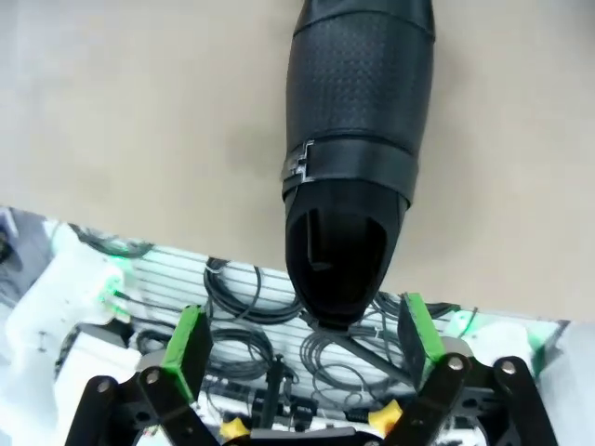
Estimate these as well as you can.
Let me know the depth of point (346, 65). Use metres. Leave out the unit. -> 0.169
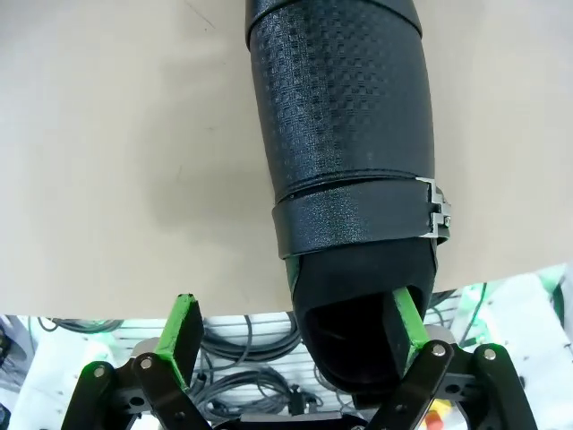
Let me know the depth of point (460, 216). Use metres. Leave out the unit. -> 0.211
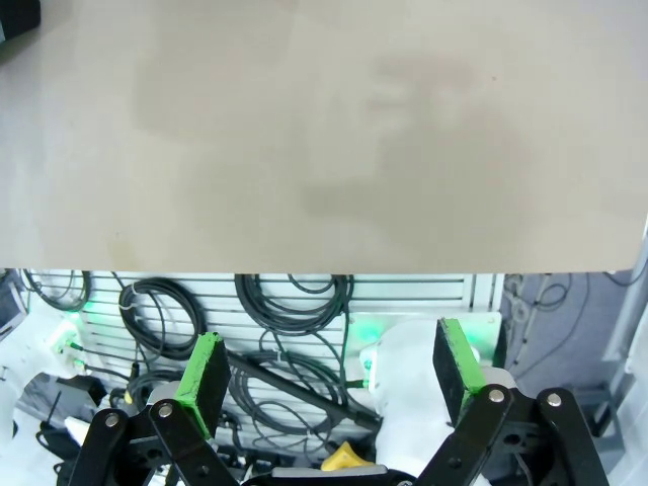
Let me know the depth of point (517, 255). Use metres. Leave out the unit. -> 0.318
